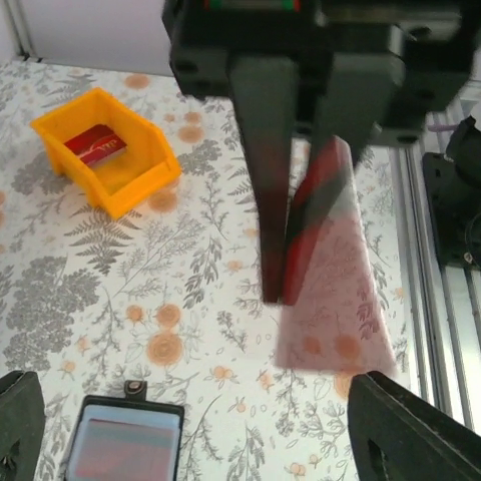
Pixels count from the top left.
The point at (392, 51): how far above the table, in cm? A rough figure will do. 39 cm.
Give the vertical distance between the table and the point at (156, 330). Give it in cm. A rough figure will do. 0 cm.
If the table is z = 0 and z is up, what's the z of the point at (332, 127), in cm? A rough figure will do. 37 cm.
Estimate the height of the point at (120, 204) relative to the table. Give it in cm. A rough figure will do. 3 cm.
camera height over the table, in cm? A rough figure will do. 46 cm.
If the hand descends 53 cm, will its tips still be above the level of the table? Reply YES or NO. NO.
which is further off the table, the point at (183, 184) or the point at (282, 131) The point at (282, 131).
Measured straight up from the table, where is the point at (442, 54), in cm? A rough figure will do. 38 cm.
